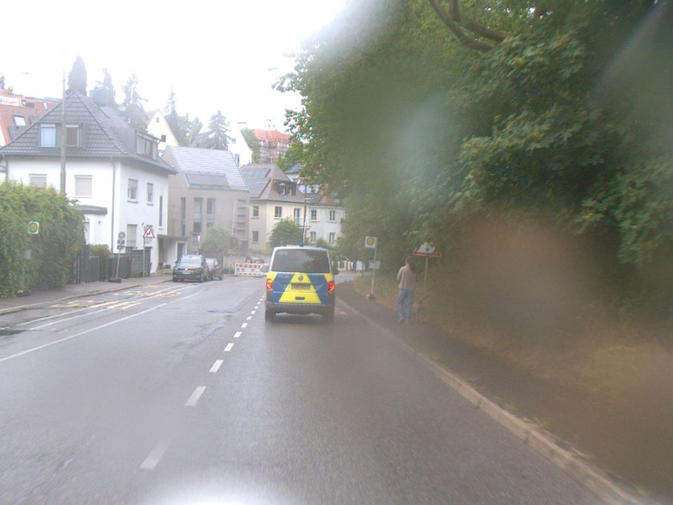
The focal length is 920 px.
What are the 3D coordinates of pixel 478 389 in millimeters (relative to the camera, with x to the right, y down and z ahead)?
(1639, 1513, 10690)

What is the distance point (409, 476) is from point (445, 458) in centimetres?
73

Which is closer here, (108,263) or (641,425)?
(641,425)

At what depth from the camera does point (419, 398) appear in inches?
422

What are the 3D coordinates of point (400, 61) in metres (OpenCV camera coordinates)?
(2.31, -6.59, 33.47)

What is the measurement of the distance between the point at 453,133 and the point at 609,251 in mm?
4176

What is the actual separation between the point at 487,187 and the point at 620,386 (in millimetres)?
4137

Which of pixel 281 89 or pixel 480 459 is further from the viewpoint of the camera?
pixel 281 89

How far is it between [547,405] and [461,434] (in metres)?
1.38

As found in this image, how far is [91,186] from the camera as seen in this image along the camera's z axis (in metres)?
59.7

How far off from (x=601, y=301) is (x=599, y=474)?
1080cm

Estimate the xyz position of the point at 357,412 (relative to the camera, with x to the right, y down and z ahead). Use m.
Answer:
(0.22, 1.61, 9.71)

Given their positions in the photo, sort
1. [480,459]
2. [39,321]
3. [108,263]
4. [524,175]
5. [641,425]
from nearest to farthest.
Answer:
[480,459]
[641,425]
[524,175]
[39,321]
[108,263]

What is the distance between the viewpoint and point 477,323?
62.7 ft

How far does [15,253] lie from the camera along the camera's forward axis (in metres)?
30.7

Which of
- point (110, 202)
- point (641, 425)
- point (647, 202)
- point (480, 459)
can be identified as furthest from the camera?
point (110, 202)

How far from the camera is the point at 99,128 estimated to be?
60.4m

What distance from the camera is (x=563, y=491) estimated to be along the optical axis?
6.52m

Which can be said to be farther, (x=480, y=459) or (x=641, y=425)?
(x=641, y=425)

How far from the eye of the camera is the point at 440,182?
54.0 feet

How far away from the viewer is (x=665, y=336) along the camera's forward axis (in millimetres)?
12685

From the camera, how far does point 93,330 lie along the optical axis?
780 inches

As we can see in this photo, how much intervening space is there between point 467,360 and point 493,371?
147cm
